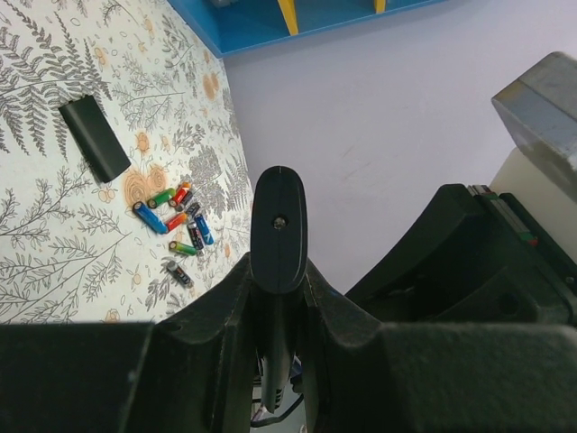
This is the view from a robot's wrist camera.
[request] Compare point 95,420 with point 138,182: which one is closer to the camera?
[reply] point 95,420
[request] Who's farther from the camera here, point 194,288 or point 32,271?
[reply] point 194,288
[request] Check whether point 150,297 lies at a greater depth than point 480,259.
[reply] yes
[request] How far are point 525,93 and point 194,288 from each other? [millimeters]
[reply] 361
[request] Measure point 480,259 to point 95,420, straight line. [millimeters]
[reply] 159
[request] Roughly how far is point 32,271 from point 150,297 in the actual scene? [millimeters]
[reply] 121
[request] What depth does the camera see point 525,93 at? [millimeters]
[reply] 114
